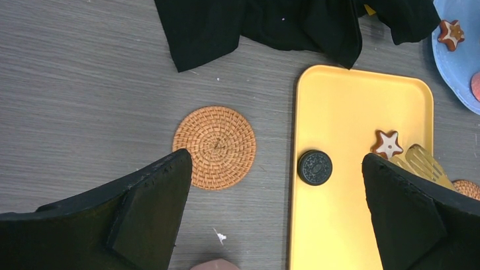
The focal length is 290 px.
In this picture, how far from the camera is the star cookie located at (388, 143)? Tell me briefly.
The depth is 402 mm.
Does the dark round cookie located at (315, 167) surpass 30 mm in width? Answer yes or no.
yes
